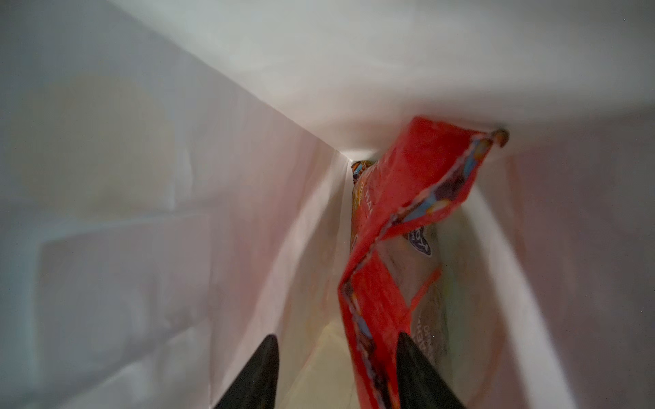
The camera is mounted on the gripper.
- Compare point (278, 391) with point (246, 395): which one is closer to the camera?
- Point (246, 395)
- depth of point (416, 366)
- 73 millimeters
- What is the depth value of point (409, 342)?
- 85 millimeters
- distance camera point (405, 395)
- 77 millimeters
